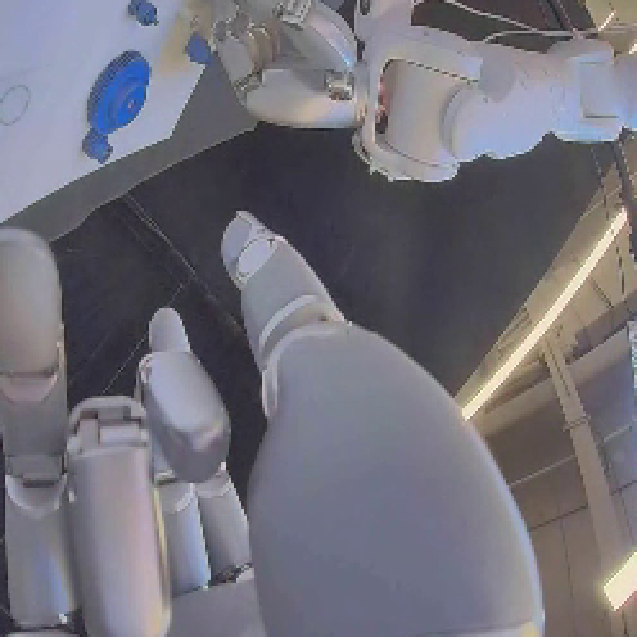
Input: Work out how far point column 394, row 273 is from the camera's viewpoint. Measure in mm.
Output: I'd estimate 1120 millimeters.
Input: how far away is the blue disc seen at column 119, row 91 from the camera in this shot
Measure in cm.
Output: Its depth is about 21.9 centimeters.
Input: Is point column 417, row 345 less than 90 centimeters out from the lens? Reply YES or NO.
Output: NO
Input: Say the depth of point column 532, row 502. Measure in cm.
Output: Close to 248.9 centimeters.
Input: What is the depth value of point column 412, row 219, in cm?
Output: Roughly 107.6 centimeters.
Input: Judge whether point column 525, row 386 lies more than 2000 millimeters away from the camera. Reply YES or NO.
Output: YES
